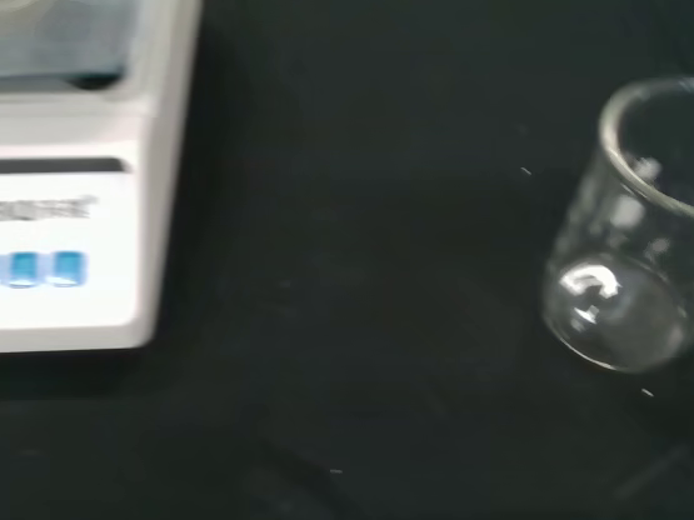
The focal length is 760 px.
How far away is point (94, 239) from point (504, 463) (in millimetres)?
167

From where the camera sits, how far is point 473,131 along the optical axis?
0.39 meters

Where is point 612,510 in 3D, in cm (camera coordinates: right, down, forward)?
(9.3, 8.8, 27.1)

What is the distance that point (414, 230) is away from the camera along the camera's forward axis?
34.4 cm

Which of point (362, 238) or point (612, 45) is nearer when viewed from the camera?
point (362, 238)

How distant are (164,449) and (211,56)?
223 millimetres

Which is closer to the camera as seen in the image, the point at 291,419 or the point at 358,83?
the point at 291,419

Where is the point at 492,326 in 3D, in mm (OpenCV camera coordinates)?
(60, 28, 315)

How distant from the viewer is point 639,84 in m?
0.41

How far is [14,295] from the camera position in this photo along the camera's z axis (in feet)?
0.85

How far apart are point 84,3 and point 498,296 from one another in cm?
21.0

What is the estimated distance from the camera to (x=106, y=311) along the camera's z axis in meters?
0.27

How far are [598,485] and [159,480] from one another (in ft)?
0.51

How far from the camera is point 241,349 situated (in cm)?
30.2

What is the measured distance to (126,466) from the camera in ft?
0.89

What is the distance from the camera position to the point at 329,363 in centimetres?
30.0

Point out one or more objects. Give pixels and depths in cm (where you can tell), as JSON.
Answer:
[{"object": "beaker", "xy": [640, 226]}, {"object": "scale", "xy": [50, 164], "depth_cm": 27.7}]

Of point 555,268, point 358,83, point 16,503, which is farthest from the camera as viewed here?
point 358,83
